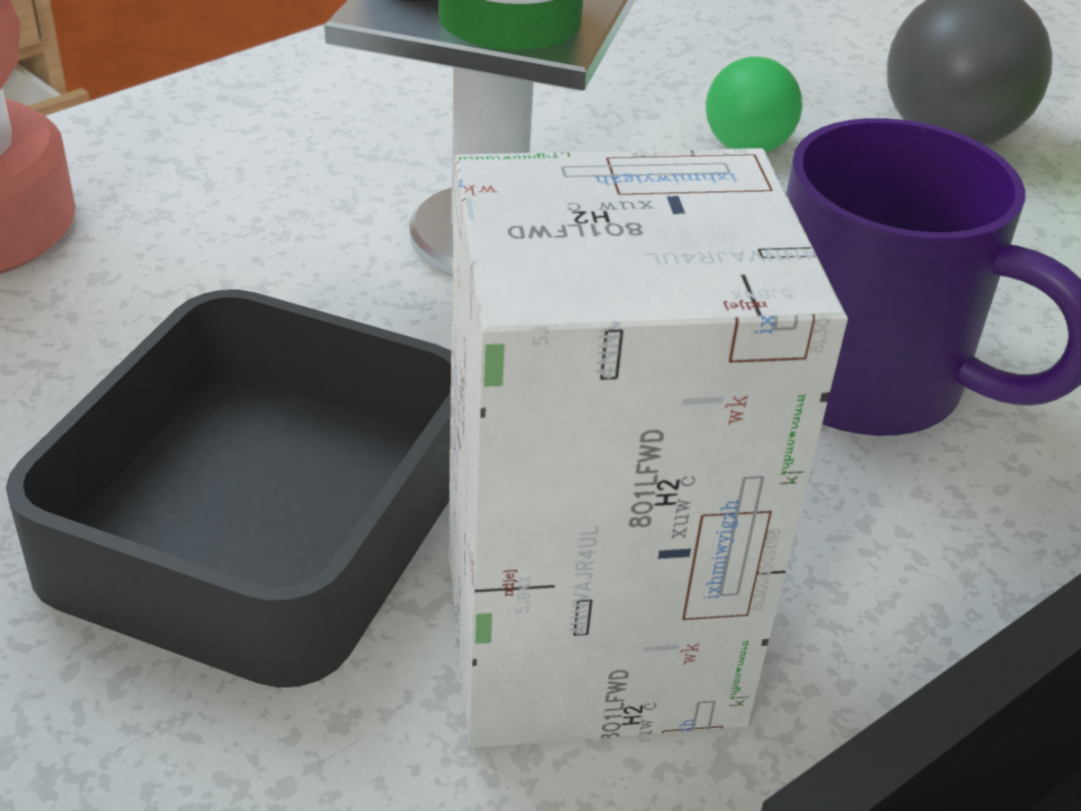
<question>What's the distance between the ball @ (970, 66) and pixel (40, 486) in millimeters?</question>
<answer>386 mm</answer>
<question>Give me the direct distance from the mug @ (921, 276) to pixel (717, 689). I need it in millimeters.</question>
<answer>143 mm</answer>
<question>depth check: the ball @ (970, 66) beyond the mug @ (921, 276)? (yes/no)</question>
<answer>yes</answer>
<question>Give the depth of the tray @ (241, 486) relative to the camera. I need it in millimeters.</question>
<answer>409 mm</answer>
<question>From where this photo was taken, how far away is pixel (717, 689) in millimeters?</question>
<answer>343 mm</answer>
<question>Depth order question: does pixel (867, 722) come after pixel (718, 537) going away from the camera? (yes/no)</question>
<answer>yes</answer>
